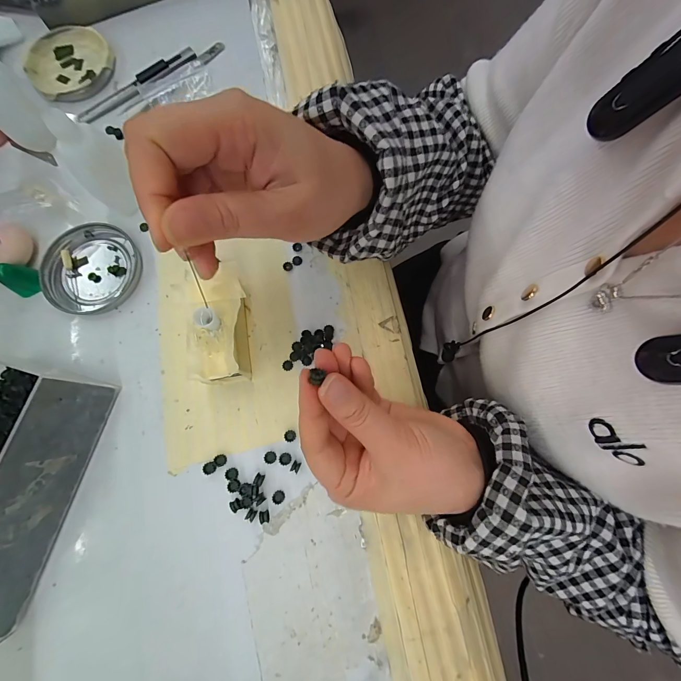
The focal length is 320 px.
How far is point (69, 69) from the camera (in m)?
0.311
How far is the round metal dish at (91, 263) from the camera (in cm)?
27.4
